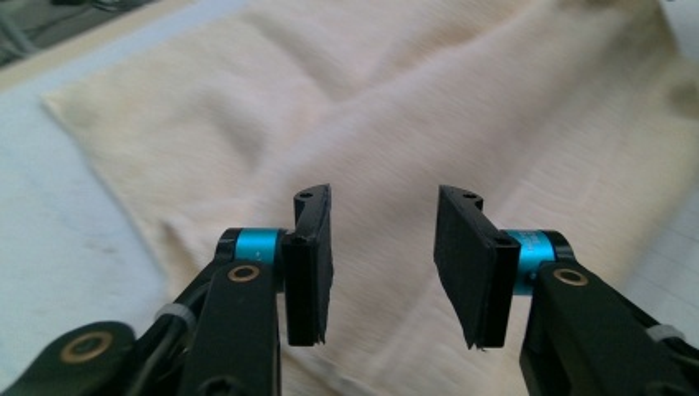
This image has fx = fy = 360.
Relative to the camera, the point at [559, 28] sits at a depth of 28.7 cm.
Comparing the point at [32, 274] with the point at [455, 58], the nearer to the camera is the point at [32, 274].
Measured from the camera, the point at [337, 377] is 15.7 cm away.
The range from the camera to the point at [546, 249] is 7.9 cm.
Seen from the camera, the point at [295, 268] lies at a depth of 7.7 cm.
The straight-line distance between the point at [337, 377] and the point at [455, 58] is 24.2 cm.
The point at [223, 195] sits 21.9 cm from the camera.
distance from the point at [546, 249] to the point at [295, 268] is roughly 5.6 cm
